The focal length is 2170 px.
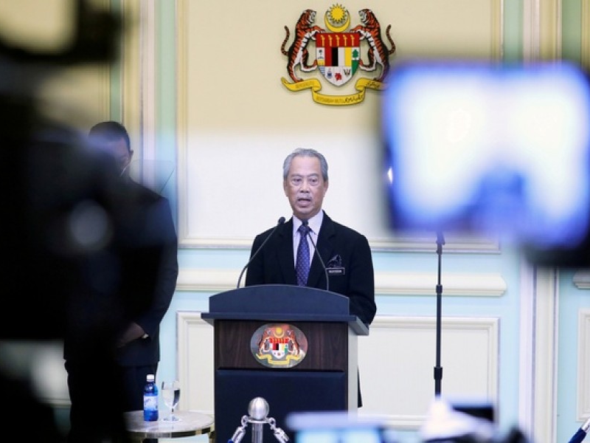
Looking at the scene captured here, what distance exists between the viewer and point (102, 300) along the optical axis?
0.38m

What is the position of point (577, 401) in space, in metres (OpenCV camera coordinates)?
(1.45, 0.93, 11.17)

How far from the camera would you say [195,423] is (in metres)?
7.97

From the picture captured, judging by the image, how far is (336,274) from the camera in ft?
23.1

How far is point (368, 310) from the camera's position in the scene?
7.02 meters

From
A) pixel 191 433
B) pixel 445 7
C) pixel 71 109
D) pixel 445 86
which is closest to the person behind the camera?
pixel 71 109

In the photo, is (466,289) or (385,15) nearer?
(385,15)

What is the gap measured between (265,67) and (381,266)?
1194 millimetres

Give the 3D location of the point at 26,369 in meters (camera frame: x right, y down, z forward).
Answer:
(-0.04, 0.02, 0.36)

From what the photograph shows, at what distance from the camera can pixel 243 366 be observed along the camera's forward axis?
6532mm

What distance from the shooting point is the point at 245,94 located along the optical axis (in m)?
11.2

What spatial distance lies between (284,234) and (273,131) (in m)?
6.31

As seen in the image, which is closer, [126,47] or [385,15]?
[126,47]

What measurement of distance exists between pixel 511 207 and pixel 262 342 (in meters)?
6.01

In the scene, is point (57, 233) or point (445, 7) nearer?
point (57, 233)

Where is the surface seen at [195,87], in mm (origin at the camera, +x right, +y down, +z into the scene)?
(-510, -683, 11064)

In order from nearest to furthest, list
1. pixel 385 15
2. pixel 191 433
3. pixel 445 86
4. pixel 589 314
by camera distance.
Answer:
pixel 445 86 < pixel 191 433 < pixel 385 15 < pixel 589 314

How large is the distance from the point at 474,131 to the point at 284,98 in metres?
10.6

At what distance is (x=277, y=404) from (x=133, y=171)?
19.5ft

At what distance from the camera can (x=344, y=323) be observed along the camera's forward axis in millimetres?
6410

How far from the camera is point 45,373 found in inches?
14.3

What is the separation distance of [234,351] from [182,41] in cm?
456

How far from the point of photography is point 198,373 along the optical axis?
11.3 metres
